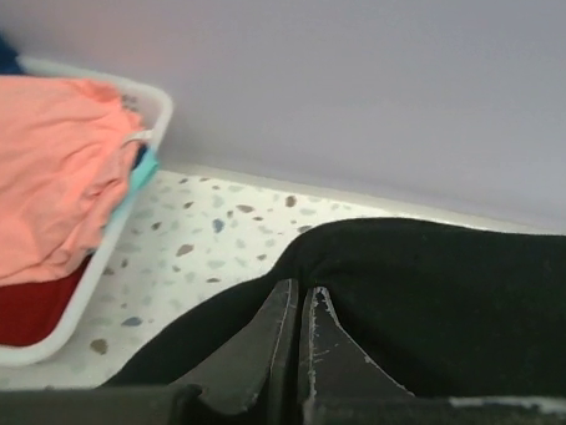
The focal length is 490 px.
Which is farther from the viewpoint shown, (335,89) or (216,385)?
(335,89)

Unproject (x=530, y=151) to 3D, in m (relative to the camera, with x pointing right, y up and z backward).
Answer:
(0.316, 0.078, -0.592)

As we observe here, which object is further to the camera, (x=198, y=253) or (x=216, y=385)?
(x=198, y=253)

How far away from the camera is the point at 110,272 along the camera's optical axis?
1.847ft

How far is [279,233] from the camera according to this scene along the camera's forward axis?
24.49 inches

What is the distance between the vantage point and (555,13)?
454 millimetres

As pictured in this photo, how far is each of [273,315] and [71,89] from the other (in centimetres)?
54.9

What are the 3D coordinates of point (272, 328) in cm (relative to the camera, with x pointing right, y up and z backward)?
(-0.2, -2.5, -10.4)

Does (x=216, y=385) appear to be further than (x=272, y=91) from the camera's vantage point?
No

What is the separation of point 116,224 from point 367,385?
0.437 m

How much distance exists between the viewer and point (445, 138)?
1.966ft

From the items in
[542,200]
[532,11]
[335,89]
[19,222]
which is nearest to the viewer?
[532,11]

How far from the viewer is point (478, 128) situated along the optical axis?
579 mm

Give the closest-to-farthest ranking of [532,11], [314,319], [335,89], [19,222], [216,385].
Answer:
[216,385]
[314,319]
[532,11]
[19,222]
[335,89]

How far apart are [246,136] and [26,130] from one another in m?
0.248

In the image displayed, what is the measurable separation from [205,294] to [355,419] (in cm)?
54.1

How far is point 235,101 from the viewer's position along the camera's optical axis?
604 millimetres

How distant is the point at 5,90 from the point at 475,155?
1.814 ft

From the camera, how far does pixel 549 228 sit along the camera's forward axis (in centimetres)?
69.9

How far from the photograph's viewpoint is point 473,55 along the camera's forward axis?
1.651 feet

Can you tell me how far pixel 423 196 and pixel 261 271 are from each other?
26.5 centimetres

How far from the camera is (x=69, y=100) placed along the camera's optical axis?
0.568 m

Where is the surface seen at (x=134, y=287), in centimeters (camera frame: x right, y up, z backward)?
(-16.4, -8.3, -55.6)
